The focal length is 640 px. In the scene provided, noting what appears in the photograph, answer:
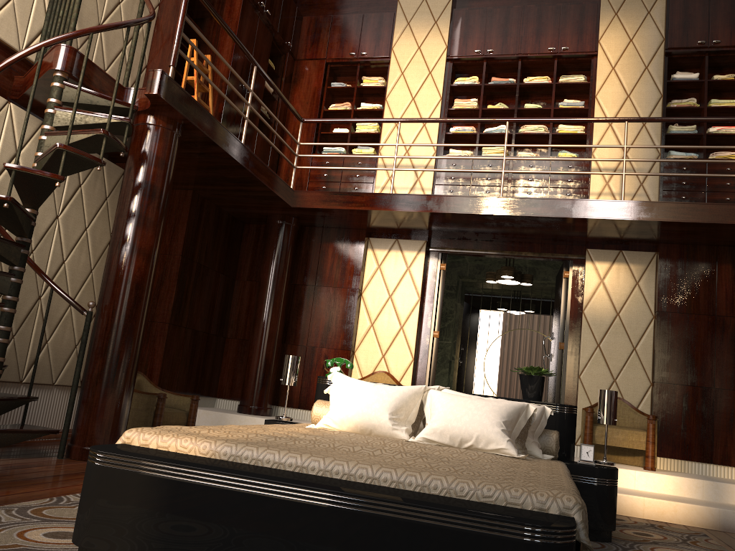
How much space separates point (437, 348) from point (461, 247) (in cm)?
102

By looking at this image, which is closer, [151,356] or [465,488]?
[465,488]

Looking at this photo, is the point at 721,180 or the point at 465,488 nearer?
the point at 465,488

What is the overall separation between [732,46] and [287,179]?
4.52 m

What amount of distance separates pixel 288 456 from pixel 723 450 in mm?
4563

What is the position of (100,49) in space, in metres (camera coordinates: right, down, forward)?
(-2.03, -1.72, 4.84)

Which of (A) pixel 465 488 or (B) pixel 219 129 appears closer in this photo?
(A) pixel 465 488

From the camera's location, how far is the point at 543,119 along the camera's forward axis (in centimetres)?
548

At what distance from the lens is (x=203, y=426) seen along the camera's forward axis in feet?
8.15

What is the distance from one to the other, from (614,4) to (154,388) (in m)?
5.58

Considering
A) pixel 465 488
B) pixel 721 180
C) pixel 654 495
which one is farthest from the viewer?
pixel 721 180

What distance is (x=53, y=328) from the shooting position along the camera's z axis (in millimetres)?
4569

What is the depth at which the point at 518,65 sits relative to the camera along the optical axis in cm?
654

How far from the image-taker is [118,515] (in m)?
1.76

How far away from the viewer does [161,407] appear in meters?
4.47

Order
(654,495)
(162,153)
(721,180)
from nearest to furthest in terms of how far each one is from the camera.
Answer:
(162,153)
(654,495)
(721,180)

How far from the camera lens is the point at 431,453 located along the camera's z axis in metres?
2.49

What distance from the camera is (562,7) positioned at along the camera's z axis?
649 centimetres

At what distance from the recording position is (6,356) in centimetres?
419

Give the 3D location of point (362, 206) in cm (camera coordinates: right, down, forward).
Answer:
(-4, -62, 573)

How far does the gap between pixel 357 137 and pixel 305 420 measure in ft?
10.1

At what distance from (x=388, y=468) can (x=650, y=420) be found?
3.82 m

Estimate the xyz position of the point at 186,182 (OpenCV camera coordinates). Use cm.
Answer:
(-157, -81, 555)
